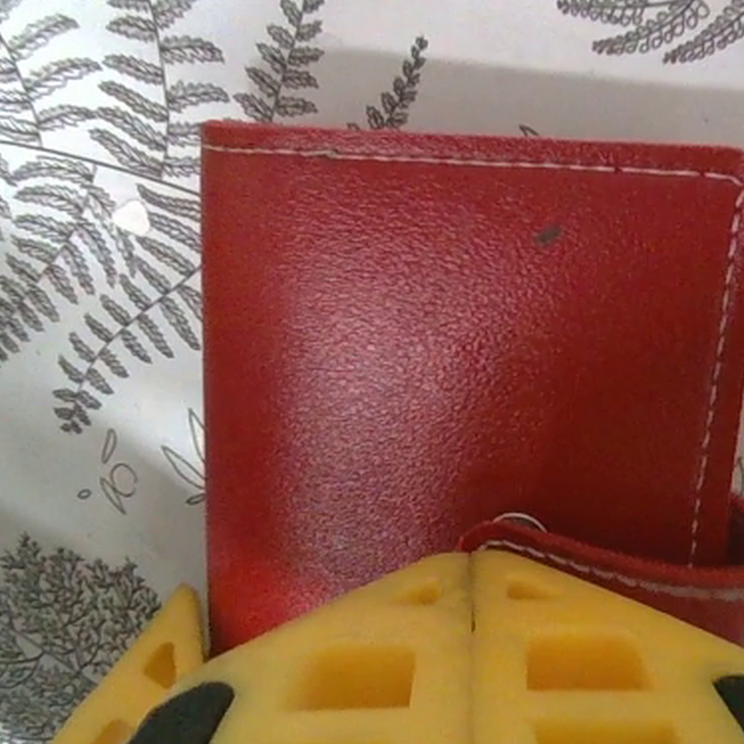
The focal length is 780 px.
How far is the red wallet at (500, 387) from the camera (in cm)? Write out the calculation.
Actual size ≈ 7.2 cm
Opposite edges: (205, 386), (742, 388)
Apparent size = √((742 - 205)² + (388 - 386)²) = 537 px
Depth = focal length × actual size / apparent size = 780 × 7.2 / 537 = 10.5 cm
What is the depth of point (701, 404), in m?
0.091
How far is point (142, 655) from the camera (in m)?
0.112
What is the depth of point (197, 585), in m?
0.137
